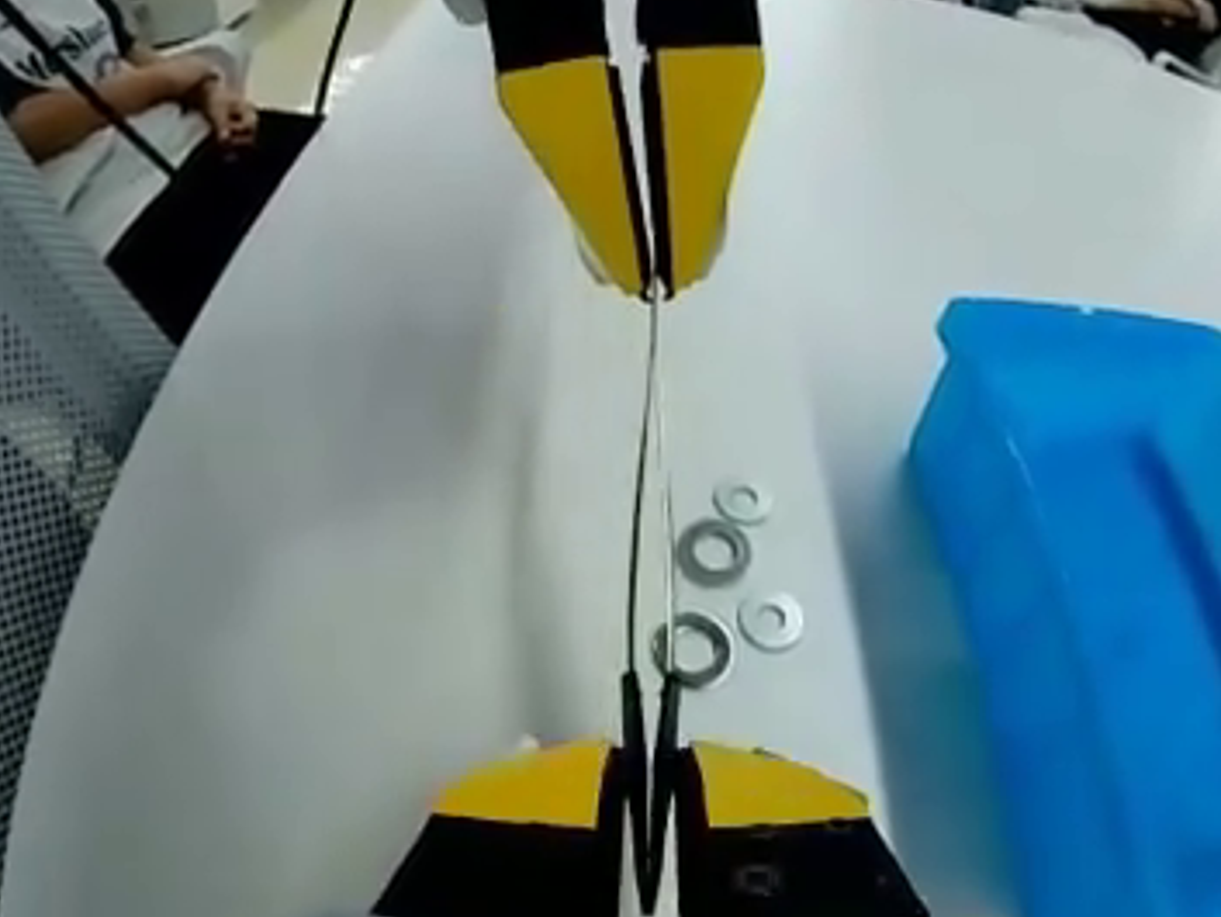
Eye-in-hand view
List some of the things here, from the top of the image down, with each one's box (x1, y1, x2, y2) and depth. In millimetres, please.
metal washer: [713, 478, 775, 526]; 198 mm
metal washer: [737, 592, 806, 654]; 173 mm

